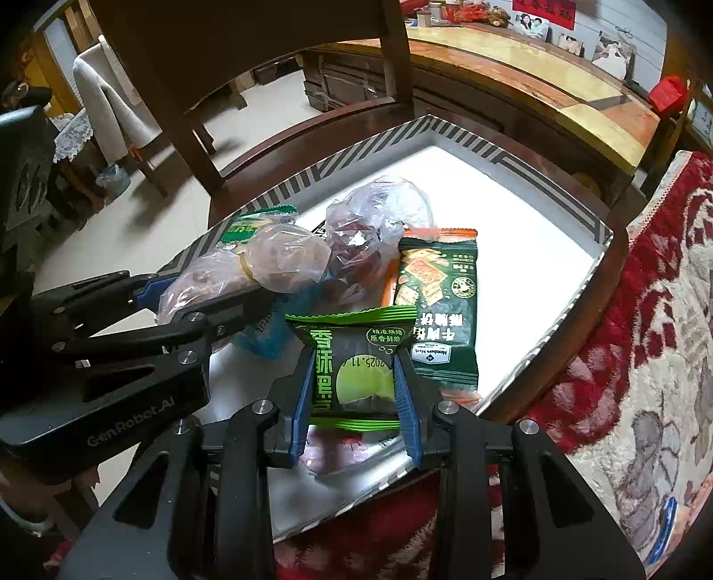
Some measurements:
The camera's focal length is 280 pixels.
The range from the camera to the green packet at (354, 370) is 0.11 metres.
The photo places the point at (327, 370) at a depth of 0.11 metres.
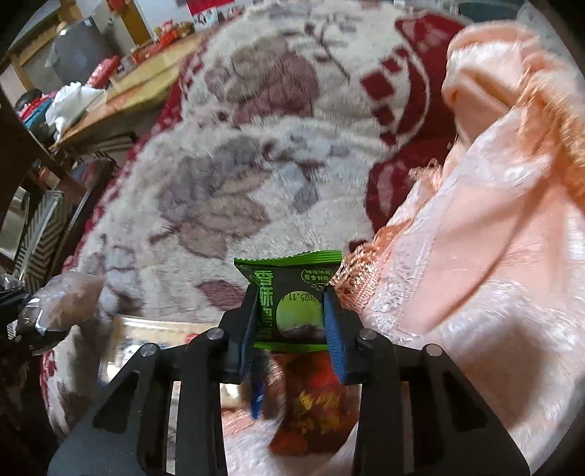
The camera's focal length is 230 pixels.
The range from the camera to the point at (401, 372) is 0.06 metres.
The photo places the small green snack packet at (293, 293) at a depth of 0.11 metres.
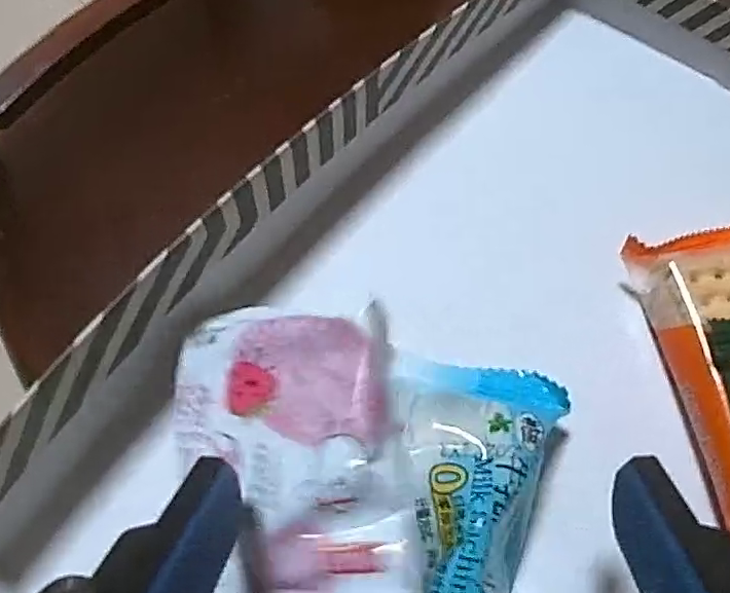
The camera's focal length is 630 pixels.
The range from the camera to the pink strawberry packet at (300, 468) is 0.13 metres.
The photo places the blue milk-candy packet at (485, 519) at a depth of 0.12 metres.
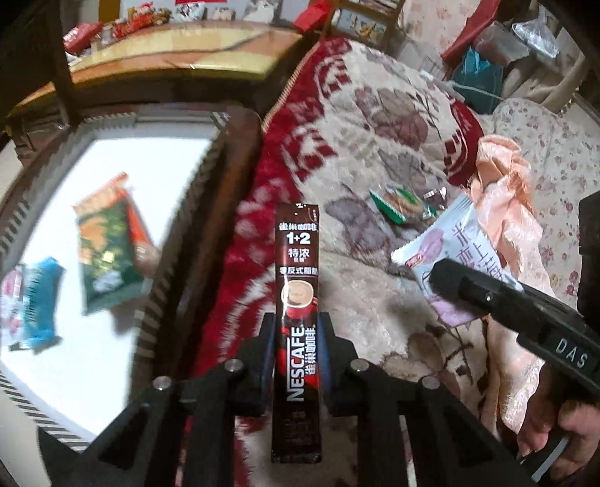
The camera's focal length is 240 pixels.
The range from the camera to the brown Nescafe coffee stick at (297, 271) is 0.12 metres.
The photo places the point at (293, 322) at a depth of 0.11 metres.
